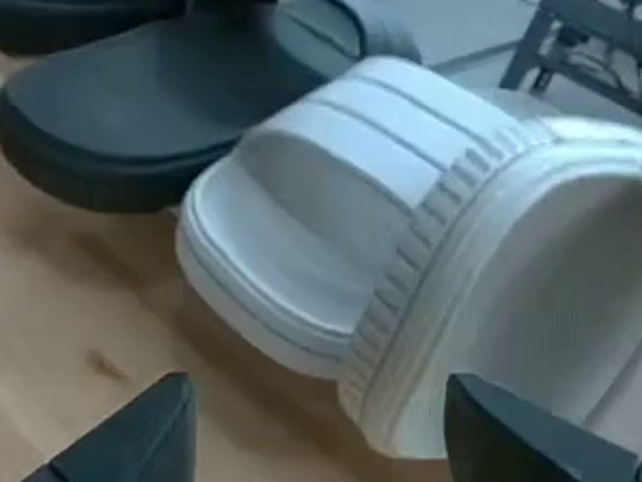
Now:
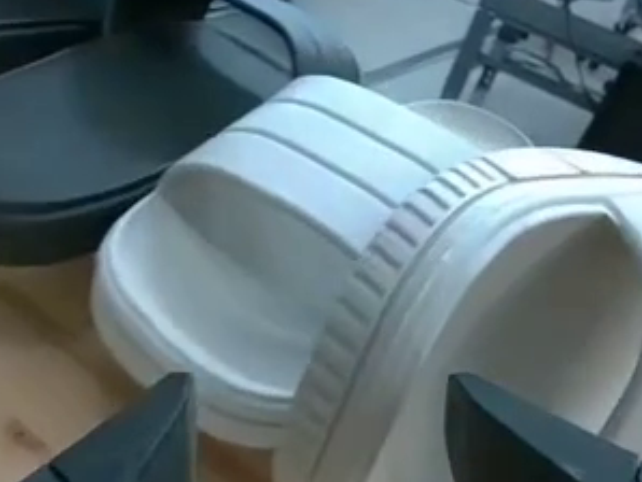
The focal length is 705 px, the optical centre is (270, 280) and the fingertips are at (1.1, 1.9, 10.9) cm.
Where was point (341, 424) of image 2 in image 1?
[387, 364]
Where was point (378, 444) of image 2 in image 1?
[413, 385]
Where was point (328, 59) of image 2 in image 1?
[395, 43]
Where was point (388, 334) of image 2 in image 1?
[433, 280]
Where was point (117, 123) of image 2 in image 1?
[198, 92]
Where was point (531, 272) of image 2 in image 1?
[565, 227]
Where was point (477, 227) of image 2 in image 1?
[518, 181]
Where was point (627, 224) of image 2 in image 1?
out of view
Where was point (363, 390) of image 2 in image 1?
[408, 332]
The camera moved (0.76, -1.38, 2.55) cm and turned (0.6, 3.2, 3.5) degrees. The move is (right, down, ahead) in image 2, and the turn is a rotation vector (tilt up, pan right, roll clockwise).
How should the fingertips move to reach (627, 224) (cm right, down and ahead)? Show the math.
Same point in image 1: out of view, so can't triangulate
Estimated depth: about 13.7 cm
Right of the camera = (x - centre x) * depth / focal length = (627 - 270) * 13.7 / 705 = 6.9 cm
Down from the camera = (y - centre y) * depth / focal length = (224 - 280) * 13.7 / 705 = -1.1 cm
From the fingertips = (right, down, depth) - fingertips = (6.9, -1.1, 13.7) - (1.1, 1.9, 10.9) = (5.8, -3.0, 2.8) cm
If I closed now, would that point be between the fingertips? no
